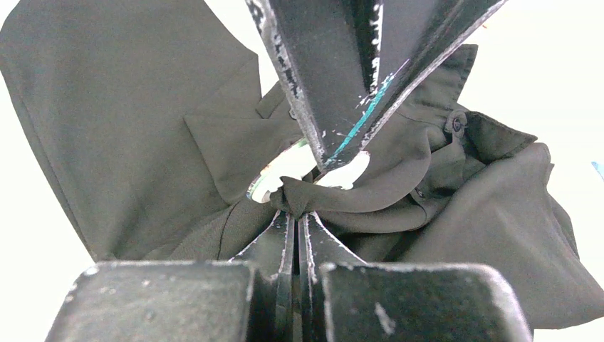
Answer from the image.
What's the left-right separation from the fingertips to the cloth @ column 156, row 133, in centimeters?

11.2 cm to the left

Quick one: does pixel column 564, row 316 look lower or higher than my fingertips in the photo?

lower

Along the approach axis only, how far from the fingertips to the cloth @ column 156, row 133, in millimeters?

95 mm

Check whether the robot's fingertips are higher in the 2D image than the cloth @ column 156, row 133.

no

